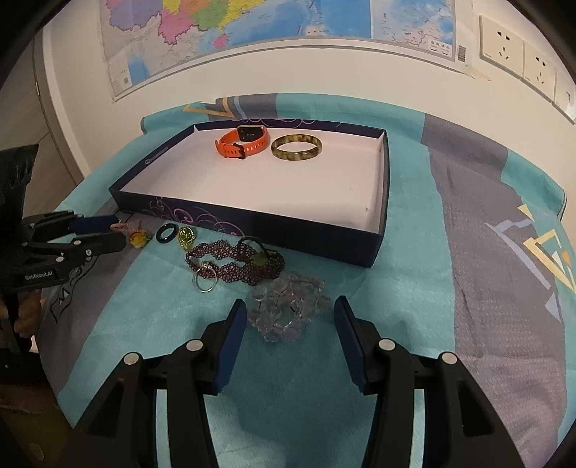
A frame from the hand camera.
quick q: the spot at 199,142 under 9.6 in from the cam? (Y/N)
N

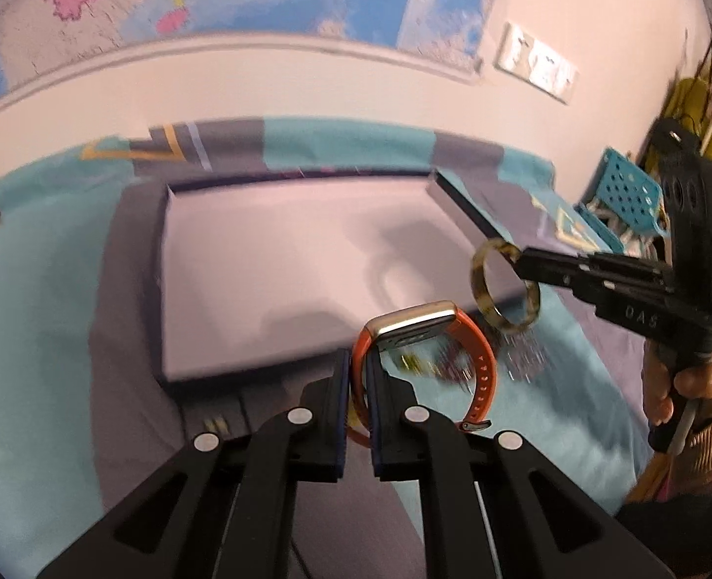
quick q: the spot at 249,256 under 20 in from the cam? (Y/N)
Y

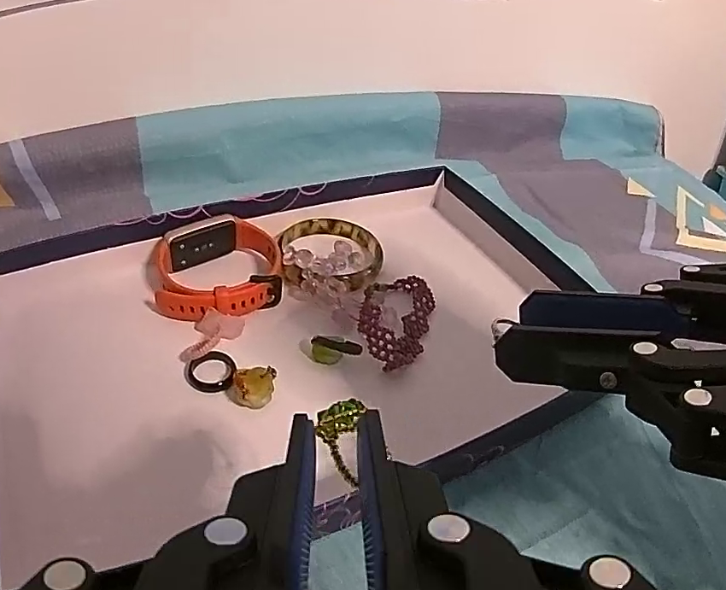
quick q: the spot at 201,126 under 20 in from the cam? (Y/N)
Y

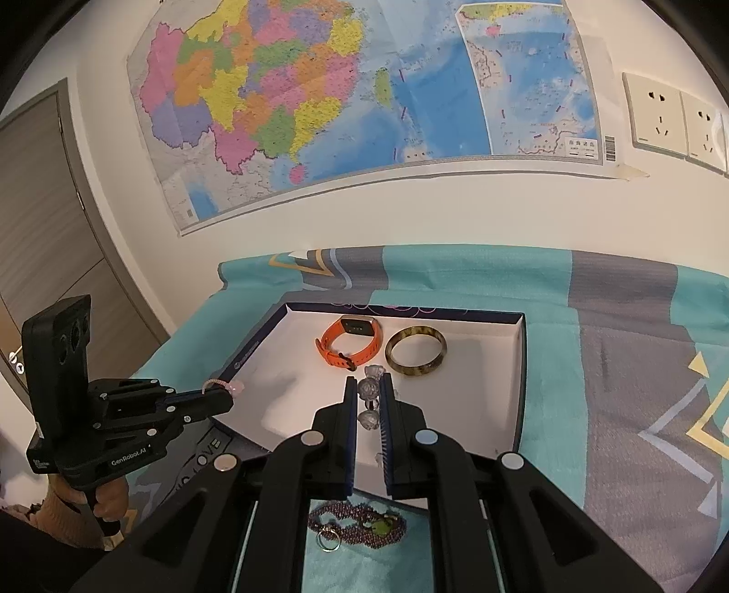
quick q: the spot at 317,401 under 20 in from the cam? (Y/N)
Y

